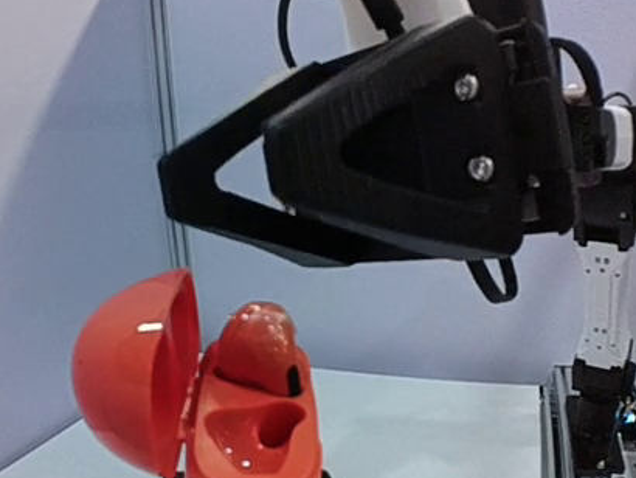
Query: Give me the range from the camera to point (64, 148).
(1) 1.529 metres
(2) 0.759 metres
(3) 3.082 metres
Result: 2
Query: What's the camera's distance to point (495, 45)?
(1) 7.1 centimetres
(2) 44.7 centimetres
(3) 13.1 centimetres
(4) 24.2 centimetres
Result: 3
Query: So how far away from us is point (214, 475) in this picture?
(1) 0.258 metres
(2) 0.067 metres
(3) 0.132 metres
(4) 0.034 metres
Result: 2
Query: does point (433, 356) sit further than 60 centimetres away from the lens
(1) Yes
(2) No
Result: 1
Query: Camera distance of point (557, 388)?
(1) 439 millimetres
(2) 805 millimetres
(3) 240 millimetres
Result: 2
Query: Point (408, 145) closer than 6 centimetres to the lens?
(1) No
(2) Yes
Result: 1
